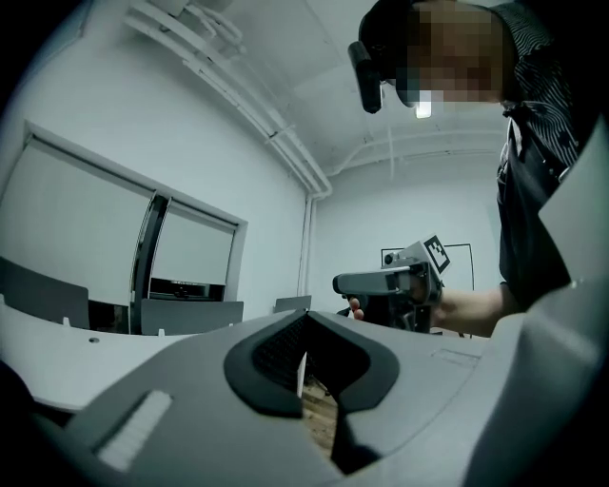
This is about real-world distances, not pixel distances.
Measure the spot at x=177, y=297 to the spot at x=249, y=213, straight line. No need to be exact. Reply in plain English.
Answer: My estimate is 1.1 meters.
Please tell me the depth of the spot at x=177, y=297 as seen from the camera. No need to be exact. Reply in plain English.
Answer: 1.0 meters from the camera.
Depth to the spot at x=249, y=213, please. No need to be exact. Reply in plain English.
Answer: Approximately 1.5 meters.
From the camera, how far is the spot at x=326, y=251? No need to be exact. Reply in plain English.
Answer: It's about 2.5 meters away.
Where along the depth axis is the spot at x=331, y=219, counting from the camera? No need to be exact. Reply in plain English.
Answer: About 2.6 meters.
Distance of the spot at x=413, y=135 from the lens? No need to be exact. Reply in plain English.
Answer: Looks like 1.7 meters.
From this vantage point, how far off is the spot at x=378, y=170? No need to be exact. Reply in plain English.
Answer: Somewhere near 2.5 meters.
